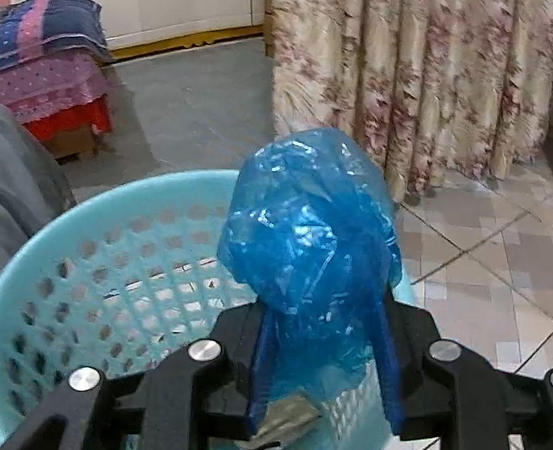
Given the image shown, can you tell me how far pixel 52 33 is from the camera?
102.5 cm

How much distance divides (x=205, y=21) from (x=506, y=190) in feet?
7.423

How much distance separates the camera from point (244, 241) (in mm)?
100

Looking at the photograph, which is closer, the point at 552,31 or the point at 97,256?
the point at 97,256

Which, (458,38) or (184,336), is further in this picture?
(458,38)

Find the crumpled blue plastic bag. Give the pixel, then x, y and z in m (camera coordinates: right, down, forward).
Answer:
[308, 238], at (0.007, 0.003, 0.093)

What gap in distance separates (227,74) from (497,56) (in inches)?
59.93

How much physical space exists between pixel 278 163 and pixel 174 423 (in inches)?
2.87

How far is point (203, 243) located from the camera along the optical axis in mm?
325

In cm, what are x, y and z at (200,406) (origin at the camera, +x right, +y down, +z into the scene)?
(-1.5, 3.4, 7.0)

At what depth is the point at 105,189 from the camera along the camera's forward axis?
4.017 ft

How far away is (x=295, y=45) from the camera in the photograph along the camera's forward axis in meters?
0.708

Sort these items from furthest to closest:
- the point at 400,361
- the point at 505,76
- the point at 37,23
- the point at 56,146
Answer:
the point at 56,146 → the point at 37,23 → the point at 505,76 → the point at 400,361

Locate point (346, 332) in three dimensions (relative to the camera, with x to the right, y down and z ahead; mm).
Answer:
(17, 28, 101)

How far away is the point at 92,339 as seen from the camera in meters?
0.289

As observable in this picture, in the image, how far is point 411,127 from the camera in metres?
0.879

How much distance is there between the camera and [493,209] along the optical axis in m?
1.046

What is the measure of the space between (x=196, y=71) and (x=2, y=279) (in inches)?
82.75
